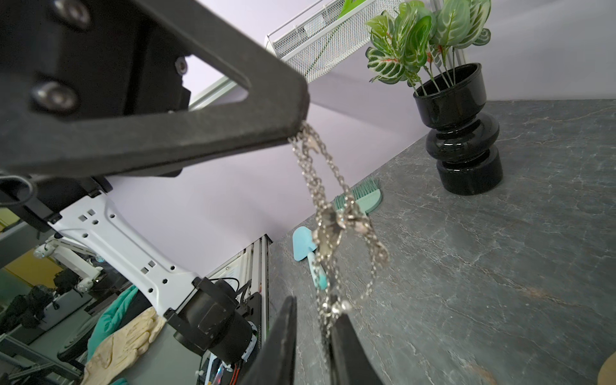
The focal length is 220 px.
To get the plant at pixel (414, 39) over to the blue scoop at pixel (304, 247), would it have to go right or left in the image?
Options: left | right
left
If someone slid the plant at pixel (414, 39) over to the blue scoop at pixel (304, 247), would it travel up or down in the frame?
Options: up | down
down
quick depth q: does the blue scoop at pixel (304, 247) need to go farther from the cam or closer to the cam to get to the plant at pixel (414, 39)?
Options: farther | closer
closer
